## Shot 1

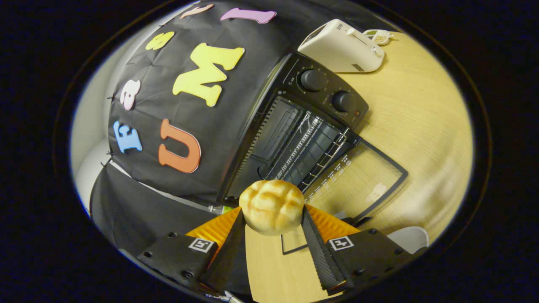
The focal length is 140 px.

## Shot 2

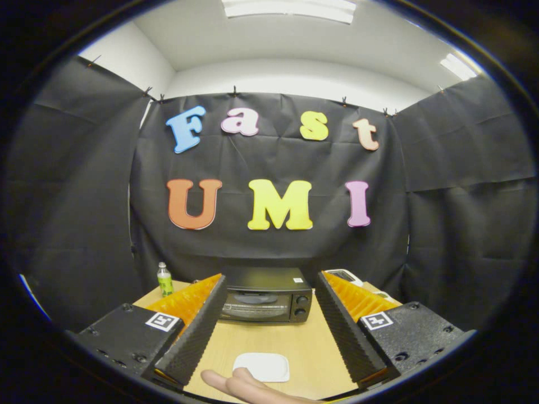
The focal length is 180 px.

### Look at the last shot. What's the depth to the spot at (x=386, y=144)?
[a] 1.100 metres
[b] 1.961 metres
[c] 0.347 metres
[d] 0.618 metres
a

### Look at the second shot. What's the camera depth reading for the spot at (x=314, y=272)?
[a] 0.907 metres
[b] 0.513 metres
a

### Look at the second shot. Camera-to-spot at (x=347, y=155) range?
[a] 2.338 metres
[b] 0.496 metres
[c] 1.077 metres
c

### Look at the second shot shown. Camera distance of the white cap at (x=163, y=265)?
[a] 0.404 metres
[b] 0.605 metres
b

